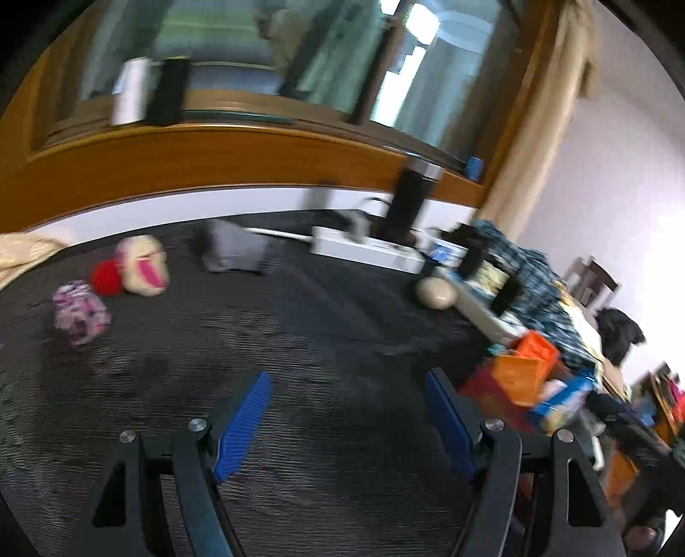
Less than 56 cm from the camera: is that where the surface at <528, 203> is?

Nope.

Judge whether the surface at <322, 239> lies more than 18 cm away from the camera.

Yep.

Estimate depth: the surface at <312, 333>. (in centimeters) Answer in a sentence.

The surface at <312, 333> has a depth from the camera of 27.6 cm.

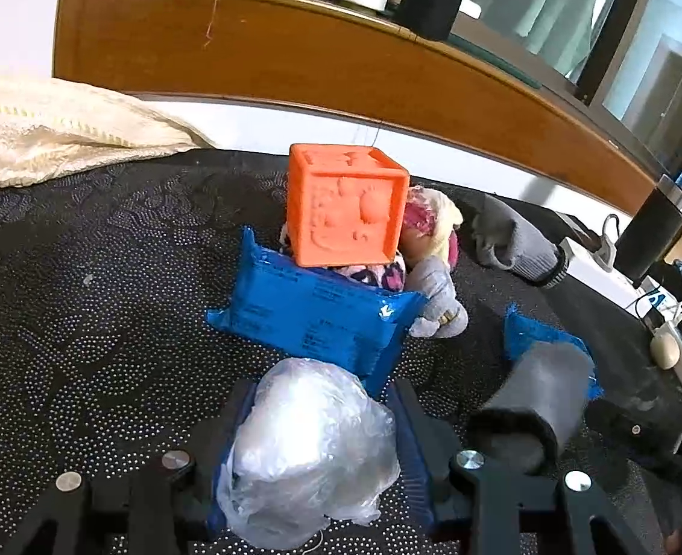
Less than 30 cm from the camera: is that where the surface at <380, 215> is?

Yep.

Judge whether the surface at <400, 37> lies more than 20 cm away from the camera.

Yep.

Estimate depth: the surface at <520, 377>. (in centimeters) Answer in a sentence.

The surface at <520, 377> has a depth from the camera of 18.0 cm.

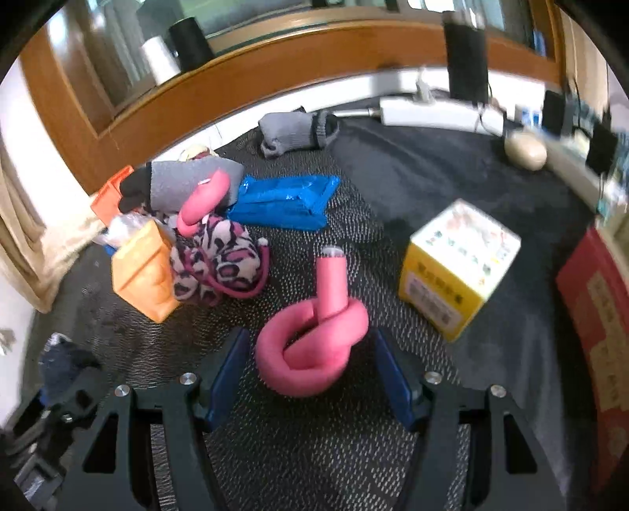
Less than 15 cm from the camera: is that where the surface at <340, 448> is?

Yep.

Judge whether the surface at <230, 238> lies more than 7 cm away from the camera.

Yep.

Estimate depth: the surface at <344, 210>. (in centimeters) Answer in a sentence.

The surface at <344, 210> has a depth from the camera of 19.1 cm.

